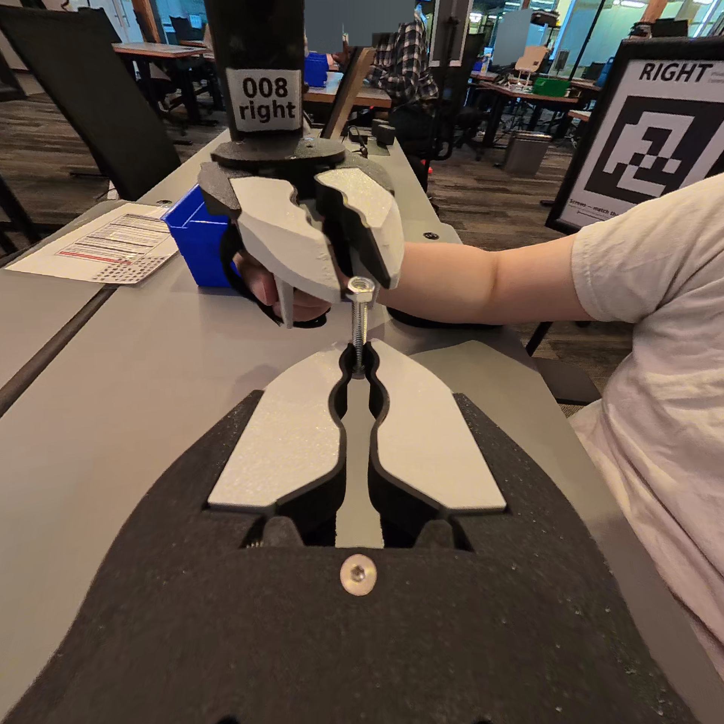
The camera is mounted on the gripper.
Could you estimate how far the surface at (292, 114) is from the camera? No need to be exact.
Roughly 18 cm from the viewpoint.
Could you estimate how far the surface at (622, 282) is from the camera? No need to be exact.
Roughly 30 cm from the viewpoint.
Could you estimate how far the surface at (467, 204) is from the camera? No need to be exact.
Roughly 286 cm from the viewpoint.
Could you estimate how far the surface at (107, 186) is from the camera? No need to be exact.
Roughly 246 cm from the viewpoint.
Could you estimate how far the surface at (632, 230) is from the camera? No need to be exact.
Roughly 29 cm from the viewpoint.
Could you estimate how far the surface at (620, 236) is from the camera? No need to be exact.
Roughly 30 cm from the viewpoint.
